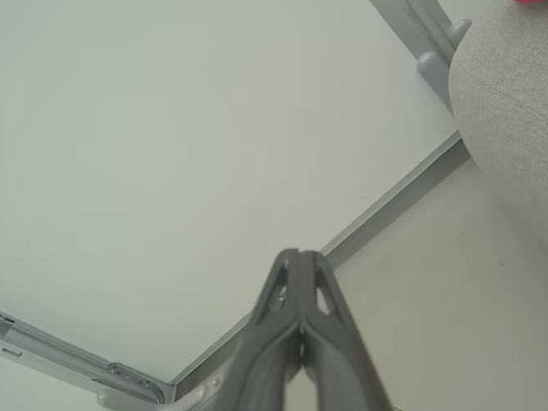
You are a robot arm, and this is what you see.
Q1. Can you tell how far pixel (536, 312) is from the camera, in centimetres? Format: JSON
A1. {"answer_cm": 50.2}

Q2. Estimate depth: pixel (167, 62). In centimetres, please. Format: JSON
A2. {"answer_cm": 64.5}

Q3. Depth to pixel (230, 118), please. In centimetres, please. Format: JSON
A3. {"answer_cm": 69.3}

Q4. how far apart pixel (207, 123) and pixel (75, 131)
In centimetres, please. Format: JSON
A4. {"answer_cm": 21.8}

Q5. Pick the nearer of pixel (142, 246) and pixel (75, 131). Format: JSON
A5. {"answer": "pixel (75, 131)"}

